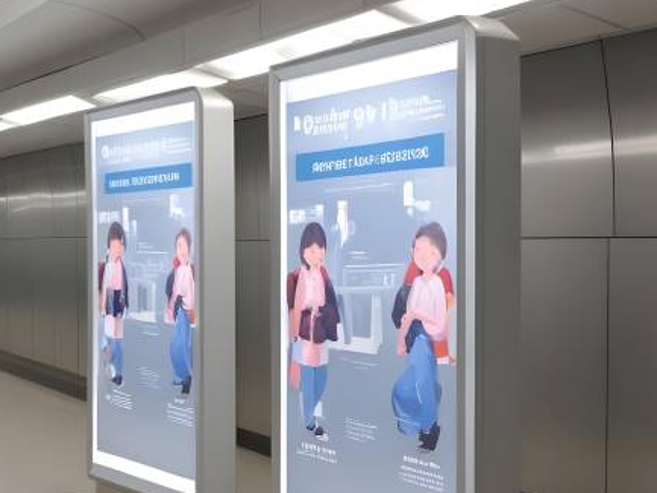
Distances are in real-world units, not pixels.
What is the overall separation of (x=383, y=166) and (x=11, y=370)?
970 centimetres

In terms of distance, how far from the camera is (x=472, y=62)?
369cm

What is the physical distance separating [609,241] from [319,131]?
207 centimetres

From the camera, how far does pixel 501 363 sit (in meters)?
3.79

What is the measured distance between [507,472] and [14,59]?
6140mm

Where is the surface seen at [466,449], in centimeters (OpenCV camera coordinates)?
(52, 76, 372)

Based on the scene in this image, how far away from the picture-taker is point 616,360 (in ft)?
18.3

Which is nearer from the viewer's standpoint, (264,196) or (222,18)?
(222,18)

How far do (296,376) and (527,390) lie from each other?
205 cm

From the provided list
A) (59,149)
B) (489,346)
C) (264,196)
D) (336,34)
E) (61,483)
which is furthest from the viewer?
(59,149)

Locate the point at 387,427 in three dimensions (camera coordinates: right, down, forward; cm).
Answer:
(24, 75, 409)

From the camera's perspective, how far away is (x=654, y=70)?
5454mm

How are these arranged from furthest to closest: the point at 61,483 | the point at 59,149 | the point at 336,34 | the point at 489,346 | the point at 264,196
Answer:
1. the point at 59,149
2. the point at 264,196
3. the point at 61,483
4. the point at 336,34
5. the point at 489,346

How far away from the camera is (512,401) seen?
3.85 metres

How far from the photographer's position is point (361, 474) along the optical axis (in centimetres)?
422

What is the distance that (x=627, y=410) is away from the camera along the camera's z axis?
5530 millimetres

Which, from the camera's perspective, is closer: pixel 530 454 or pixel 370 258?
pixel 370 258

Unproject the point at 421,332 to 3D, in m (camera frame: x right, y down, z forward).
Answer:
(0.36, 0.34, 3.92)

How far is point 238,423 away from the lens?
858 cm

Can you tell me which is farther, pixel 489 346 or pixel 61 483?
pixel 61 483

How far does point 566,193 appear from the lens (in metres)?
5.89

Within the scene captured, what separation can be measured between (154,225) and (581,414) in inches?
106

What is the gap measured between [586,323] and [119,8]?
3.66 metres
